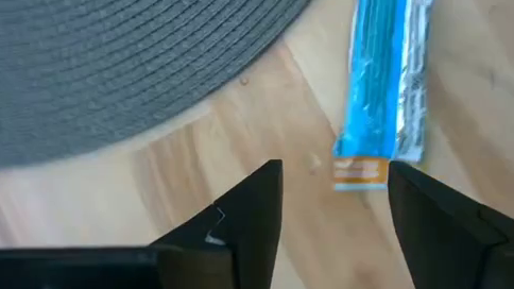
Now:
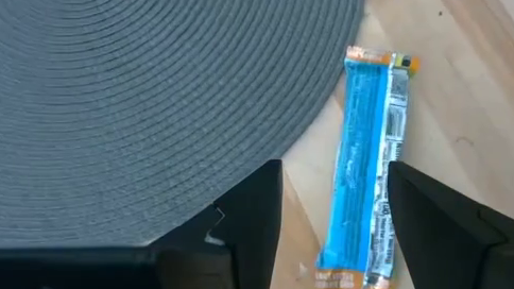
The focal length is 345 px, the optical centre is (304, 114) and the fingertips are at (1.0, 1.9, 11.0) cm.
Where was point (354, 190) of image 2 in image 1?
[376, 66]
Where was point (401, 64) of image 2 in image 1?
out of view
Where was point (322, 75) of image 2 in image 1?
out of view
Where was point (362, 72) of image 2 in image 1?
out of view
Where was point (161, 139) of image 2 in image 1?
[131, 16]
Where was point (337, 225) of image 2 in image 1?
[357, 107]
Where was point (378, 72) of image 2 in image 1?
out of view
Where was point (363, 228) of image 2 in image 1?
[389, 109]
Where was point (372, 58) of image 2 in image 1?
out of view
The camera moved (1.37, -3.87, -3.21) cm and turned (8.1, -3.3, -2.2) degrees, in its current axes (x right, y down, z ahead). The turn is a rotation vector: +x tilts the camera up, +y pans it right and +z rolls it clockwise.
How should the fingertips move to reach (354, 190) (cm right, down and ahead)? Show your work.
In image 1: (376, 66)
Lens distortion: small
With the camera's turn undone = (376, 66) rotated by (-8.1, 3.3, 2.2) degrees = (397, 118)
Shift in y = 118 - 190 = -72 px
Pixels from centre = 118 - 114 = 4 px
Depth = (focal length · move down - pixels from centre · move ahead) / shift = (345 · (-3.87) - 4 · (-3.21)) / (-72) = (-1335.15 - (-12.84)) / (-72) = -1322.31 / (-72) = 18.4 cm
Right of the camera = (x - centre x) · depth / focal length = (354 - 304) · 18.4 / 345 = 2.7 cm
Down from the camera = (y - centre y) · depth / focal length = (190 - 114) · 18.4 / 345 = 4.1 cm
Offset = (right, down, depth) - fingertips = (2.7, 4.1, 18.4) - (1.0, 1.9, 11.0) = (1.7, 2.2, 7.4) cm
Between the fingers? no
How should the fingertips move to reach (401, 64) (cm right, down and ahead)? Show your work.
In image 1: out of view, so can't triangulate
Depth by eye ≈ 19.4 cm
Right of the camera = (x - centre x) · depth / focal length = (401 - 304) · 19.4 / 345 = 5.5 cm
Down from the camera = (y - centre y) · depth / focal length = (64 - 114) · 19.4 / 345 = -2.8 cm
Offset = (right, down, depth) - fingertips = (5.5, -2.8, 19.4) - (1.0, 1.9, 11.0) = (4.5, -4.7, 8.4) cm
Between the fingers? no
